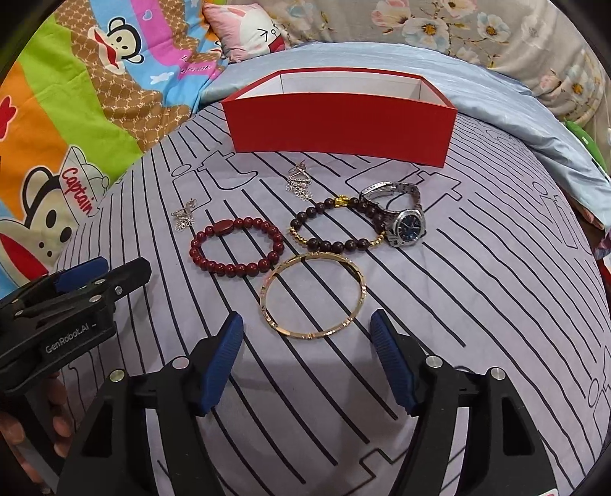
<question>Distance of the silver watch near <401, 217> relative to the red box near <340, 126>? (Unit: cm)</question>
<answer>11.3 centimeters</answer>
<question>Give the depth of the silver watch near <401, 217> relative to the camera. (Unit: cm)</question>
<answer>14.1 centimeters</answer>
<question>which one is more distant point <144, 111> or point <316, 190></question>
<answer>point <144, 111></answer>
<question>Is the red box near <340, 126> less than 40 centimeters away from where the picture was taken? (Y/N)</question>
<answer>Y</answer>
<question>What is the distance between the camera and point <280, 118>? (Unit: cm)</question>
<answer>19.9 centimeters</answer>
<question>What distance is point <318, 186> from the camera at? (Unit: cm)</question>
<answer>19.3 centimeters</answer>
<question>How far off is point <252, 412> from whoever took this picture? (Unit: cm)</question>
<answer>9.9 centimeters</answer>
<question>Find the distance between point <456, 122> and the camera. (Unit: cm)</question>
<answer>27.0 centimeters</answer>
